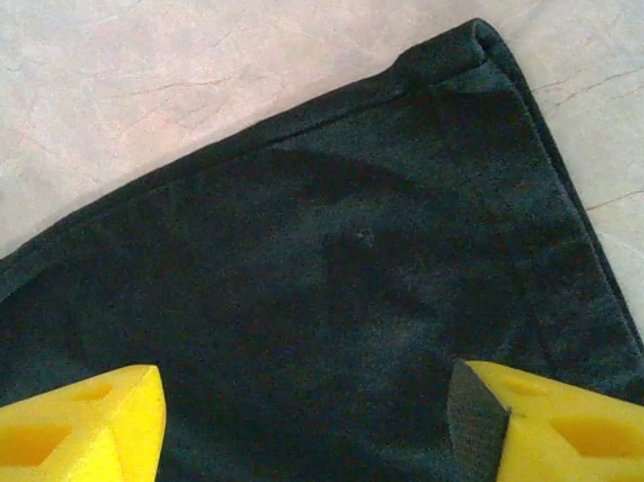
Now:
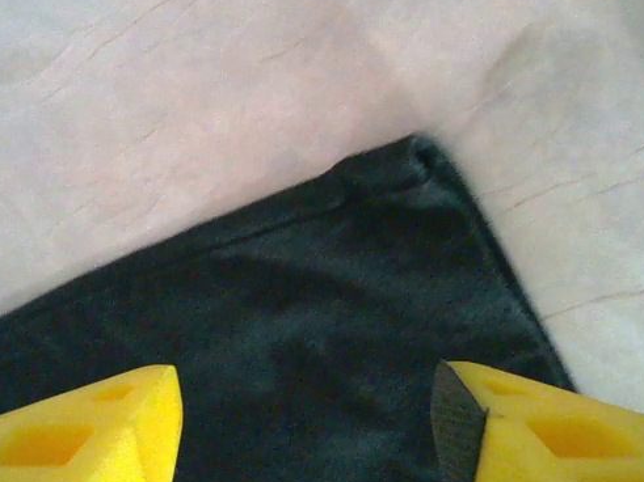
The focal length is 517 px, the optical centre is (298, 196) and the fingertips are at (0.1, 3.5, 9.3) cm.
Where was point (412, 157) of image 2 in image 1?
[472, 39]
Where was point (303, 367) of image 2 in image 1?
[352, 258]
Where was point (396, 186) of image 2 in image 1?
[454, 71]
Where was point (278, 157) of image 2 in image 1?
[344, 56]
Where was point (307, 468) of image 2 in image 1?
[346, 360]
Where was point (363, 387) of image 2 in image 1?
[408, 276]
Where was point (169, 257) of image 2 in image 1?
[233, 151]
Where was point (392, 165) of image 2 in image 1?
[452, 48]
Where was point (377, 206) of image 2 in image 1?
[434, 93]
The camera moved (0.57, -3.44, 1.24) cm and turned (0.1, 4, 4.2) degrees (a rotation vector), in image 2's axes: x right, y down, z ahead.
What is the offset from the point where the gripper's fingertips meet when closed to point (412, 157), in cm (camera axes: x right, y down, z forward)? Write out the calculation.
Same point in image 1: (472, 39)
Lens distortion: small
Without the rotation = (472, 39) rotated by (-0.1, -4, -4.2) degrees = (421, 32)
Parallax in y = 32 - 157 = -125 px
Pixels from centre = 32 - 196 = -164 px
Depth = (focal length * move down - pixels from centre * move ahead) / parallax = (517 * (-3.44) - (-164) * 1.24) / (-125) = (-1778.48 - (-203.36)) / (-125) = -1575.12 / (-125) = 12.6 cm
Right of the camera = (x - centre x) * depth / focal length = (412 - 298) * 12.6 / 517 = 2.8 cm
Down from the camera = (y - centre y) * depth / focal length = (157 - 196) * 12.6 / 517 = -1.0 cm
From the fingertips = (right, down, depth) - fingertips = (2.8, -1.0, 12.6) - (0.1, 3.5, 9.3) = (2.7, -4.5, 3.3) cm
Is that point where the fingertips would close? no
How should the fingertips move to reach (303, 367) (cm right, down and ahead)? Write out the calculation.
Same point in image 1: (352, 258)
Lens distortion: small
Without the rotation = (352, 258) rotated by (-0.1, -4, -4.2) degrees = (320, 256)
Parallax in y = 256 - 367 = -111 px
Pixels from centre = 256 - 196 = 60 px
Depth = (focal length * move down - pixels from centre * move ahead) / parallax = (517 * (-3.44) - 60 * 1.24) / (-111) = (-1778.48 - 74.4) / (-111) = -1852.88 / (-111) = 16.7 cm
Right of the camera = (x - centre x) * depth / focal length = (303 - 298) * 16.7 / 517 = 0.2 cm
Down from the camera = (y - centre y) * depth / focal length = (367 - 196) * 16.7 / 517 = 5.5 cm
From the fingertips = (right, down, depth) - fingertips = (0.2, 5.5, 16.7) - (0.1, 3.5, 9.3) = (0.1, 2.0, 7.4) cm
Is that point where the fingertips would close? no
